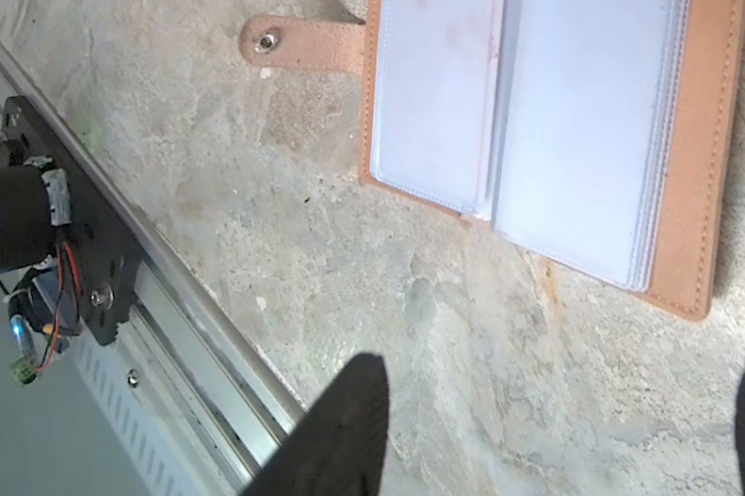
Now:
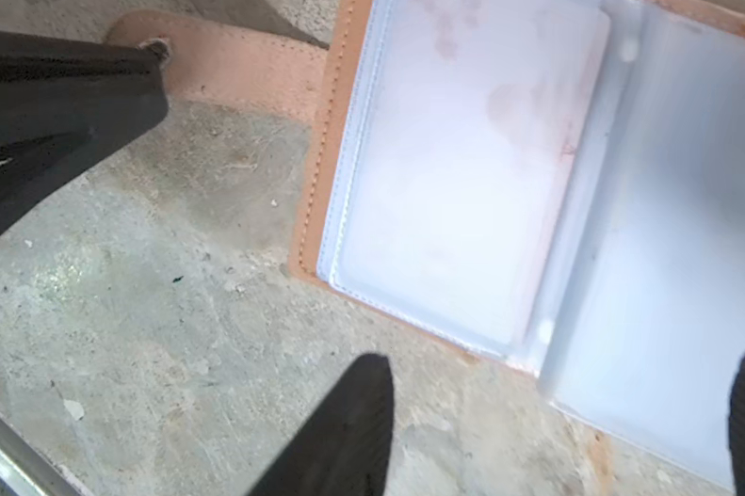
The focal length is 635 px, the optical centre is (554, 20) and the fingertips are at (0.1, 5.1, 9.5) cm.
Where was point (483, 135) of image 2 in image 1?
[447, 56]
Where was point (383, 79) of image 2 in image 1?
[392, 34]
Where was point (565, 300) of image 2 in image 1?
[504, 161]
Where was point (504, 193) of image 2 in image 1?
[462, 93]
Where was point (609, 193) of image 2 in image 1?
[520, 79]
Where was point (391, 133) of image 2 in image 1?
[399, 69]
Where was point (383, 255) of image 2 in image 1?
[404, 155]
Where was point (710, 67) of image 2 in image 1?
out of view
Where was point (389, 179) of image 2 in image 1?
[402, 101]
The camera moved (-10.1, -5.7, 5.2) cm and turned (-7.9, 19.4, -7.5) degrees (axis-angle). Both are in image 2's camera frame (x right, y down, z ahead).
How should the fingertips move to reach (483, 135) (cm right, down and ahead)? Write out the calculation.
In image 1: (447, 56)
Lens distortion: small
With the camera's turn undone = (447, 56) rotated by (7.9, -19.4, 7.5) degrees = (204, -65)
Shift in x = 204 − 483 = -279 px
Pixels from centre = 204 − 554 = -350 px
Depth = (focal length × move right − pixels from centre × move ahead) ÷ shift = (635 × (-10.1) − (-350) × 5.2) ÷ (-279) = (-6413.5 − (-1820)) ÷ (-279) = -4593.5 ÷ (-279) = 16.5 cm
Right of the camera ≈ -1.8 cm
Down from the camera ≈ 2.8 cm
Offset = (right, down, depth) − fingertips = (-1.8, 2.8, 16.5) − (0.1, 5.1, 9.5) = (-1.9, -2.3, 7.0) cm
Between the fingers? no
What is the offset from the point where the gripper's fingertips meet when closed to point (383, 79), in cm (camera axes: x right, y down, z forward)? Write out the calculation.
In image 1: (392, 34)
Lens distortion: small
With the camera's turn undone = (392, 34) rotated by (7.9, -19.4, 7.5) degrees = (133, -101)
Shift in x = 133 − 383 = -250 px
Pixels from centre = 133 − 554 = -421 px
Depth = (focal length × move right − pixels from centre × move ahead) ÷ shift = (635 × (-10.1) − (-421) × 5.2) ÷ (-250) = (-6413.5 − (-2189.2)) ÷ (-250) = -4224.3 ÷ (-250) = 16.9 cm
Right of the camera = (x − centre x) × depth ÷ focal length = (383 − 554) × 16.9 ÷ 635 = -4.6 cm
Down from the camera = (y − centre y) × depth ÷ focal length = (79 − 20) × 16.9 ÷ 635 = 1.6 cm
Offset = (right, down, depth) − fingertips = (-4.6, 1.6, 16.9) − (0.1, 5.1, 9.5) = (-4.7, -3.5, 7.4) cm
Between the fingers? no
